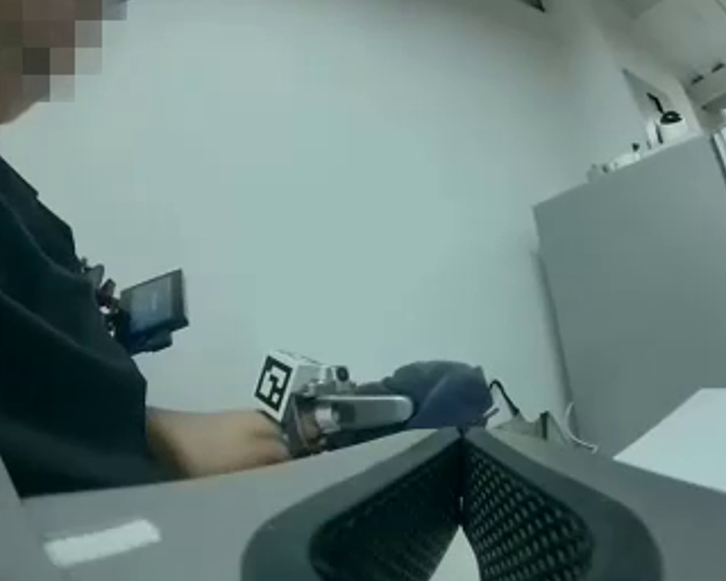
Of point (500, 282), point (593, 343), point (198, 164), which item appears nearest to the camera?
point (593, 343)

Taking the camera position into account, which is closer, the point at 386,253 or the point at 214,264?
the point at 214,264

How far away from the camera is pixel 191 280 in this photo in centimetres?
75.8

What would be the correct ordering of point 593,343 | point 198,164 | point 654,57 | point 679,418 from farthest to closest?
1. point 654,57
2. point 198,164
3. point 593,343
4. point 679,418

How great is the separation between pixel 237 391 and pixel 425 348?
0.437 m

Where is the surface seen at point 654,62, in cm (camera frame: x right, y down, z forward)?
(146.6, -125.0, 116.3)

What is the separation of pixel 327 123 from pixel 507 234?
0.608 metres

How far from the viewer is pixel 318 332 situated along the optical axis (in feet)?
2.615

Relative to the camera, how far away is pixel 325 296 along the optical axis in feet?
2.675

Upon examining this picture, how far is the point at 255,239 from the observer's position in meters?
0.803

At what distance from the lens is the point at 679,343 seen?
518 millimetres

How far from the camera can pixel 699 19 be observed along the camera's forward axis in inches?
45.60

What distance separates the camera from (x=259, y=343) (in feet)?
2.512

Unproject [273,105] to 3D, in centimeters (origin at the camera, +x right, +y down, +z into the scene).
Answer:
(-25.6, -47.5, 86.7)

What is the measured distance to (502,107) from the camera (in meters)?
1.063

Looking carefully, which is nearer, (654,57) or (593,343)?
(593,343)

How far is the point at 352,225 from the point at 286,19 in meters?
0.708

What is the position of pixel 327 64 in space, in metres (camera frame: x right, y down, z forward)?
(-0.136, -0.652, 0.925)

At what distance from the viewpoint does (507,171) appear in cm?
101.3

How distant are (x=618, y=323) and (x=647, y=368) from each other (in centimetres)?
12.8

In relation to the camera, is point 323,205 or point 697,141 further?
point 323,205

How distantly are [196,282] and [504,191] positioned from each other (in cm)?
88.4

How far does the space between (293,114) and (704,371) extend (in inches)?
45.61
